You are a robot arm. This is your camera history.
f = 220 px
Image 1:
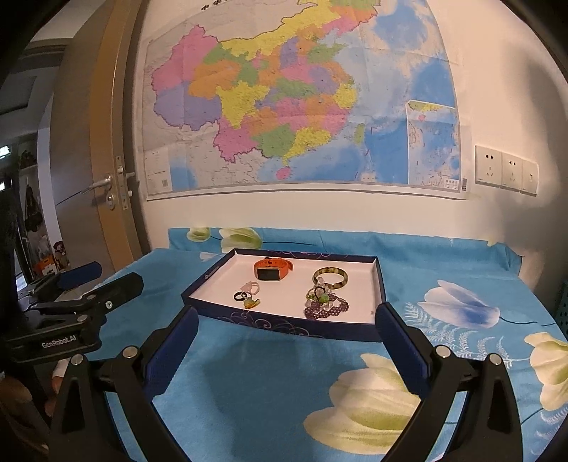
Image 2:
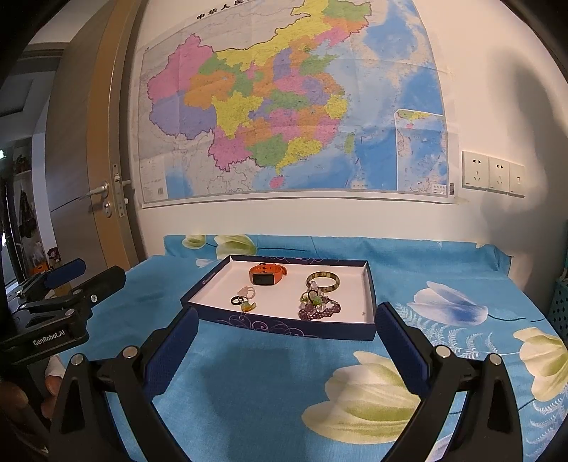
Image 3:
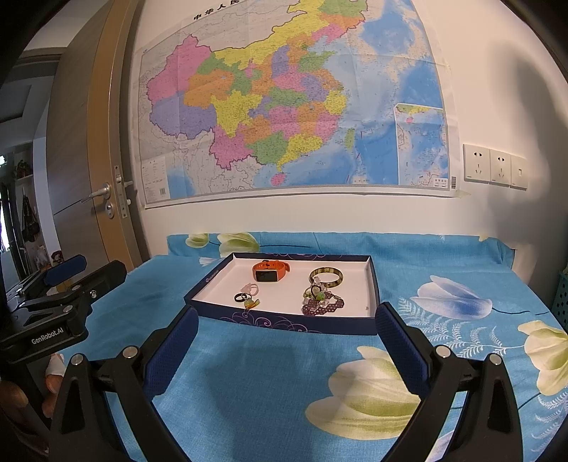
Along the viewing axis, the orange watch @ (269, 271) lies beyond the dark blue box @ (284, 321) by 123 mm.
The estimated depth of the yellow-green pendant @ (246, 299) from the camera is 357 mm.
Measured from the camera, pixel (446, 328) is 228 mm away.
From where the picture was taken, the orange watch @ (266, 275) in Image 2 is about 399 mm away.
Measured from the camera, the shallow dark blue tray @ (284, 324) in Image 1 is 262 mm away.
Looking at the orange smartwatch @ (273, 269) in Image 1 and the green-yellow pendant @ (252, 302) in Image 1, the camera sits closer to the green-yellow pendant.
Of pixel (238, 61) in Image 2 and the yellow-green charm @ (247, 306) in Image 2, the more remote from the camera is pixel (238, 61) in Image 2.
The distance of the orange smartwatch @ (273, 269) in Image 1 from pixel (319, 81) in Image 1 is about 407 mm.
